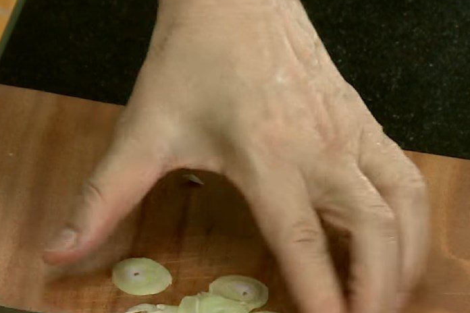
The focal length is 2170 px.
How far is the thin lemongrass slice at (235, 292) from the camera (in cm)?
93.1
